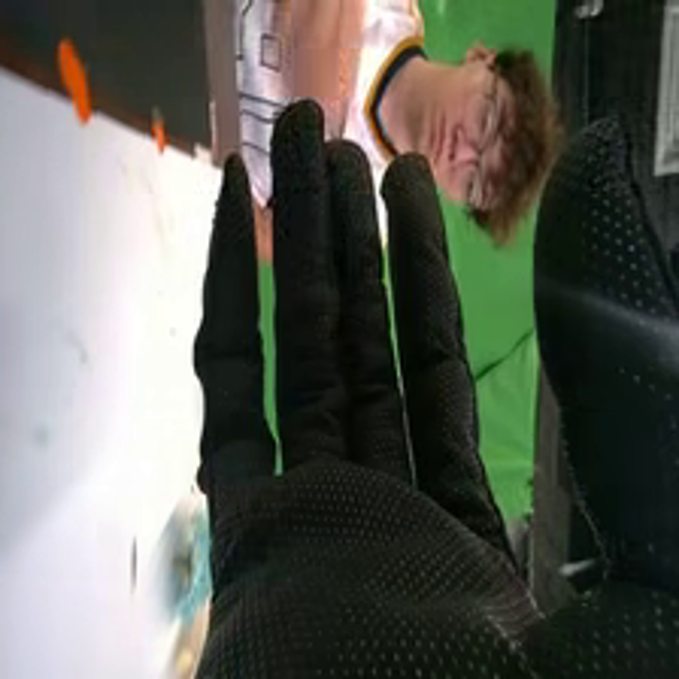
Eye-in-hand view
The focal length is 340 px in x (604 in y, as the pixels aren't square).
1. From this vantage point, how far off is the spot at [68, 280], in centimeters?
~16.1 centimeters
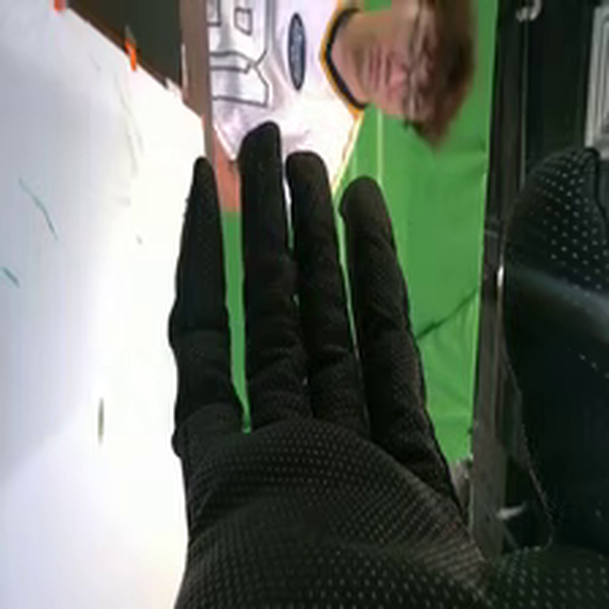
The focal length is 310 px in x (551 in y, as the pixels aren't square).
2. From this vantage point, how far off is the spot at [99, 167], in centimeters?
~20.5 centimeters
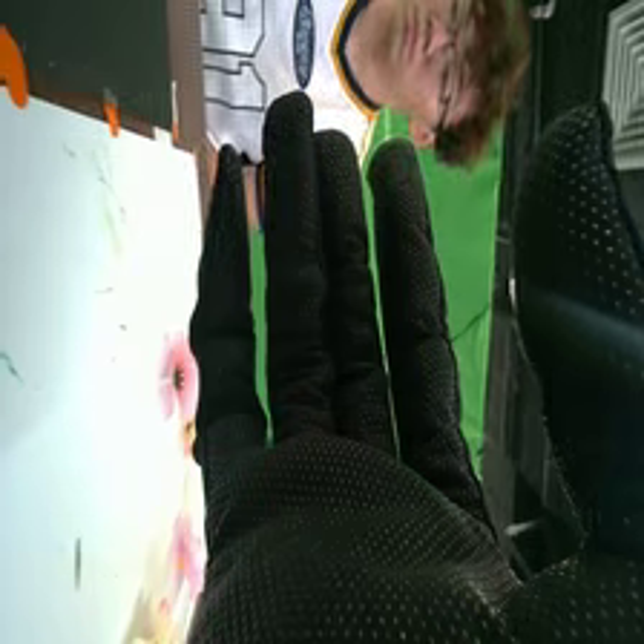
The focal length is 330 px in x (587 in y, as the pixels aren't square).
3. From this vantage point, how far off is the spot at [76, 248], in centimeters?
~19.0 centimeters
